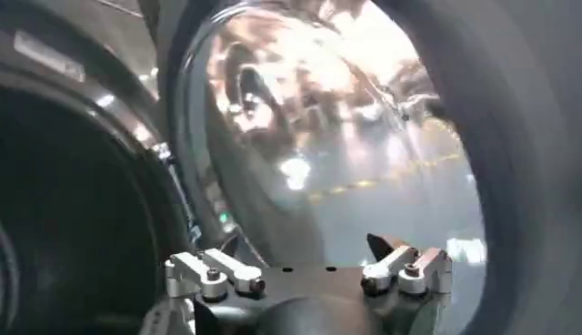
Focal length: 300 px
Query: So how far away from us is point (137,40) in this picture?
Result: 0.489 metres, roughly.
